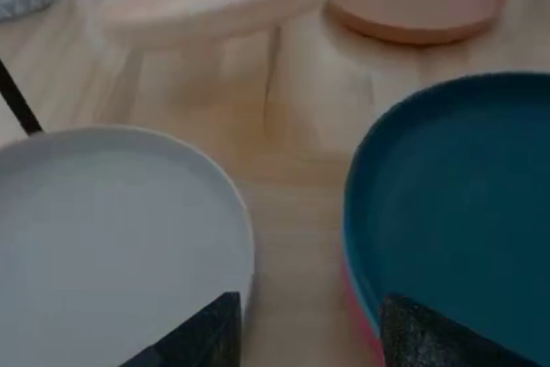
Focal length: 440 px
How far is the dark teal plate near (525, 198) from where the picture was taken?
20.8 centimetres

What's the planar correction from the current tool axis to the dark teal plate near (525, 198)?
right: 10.8 centimetres; up: 0.3 centimetres

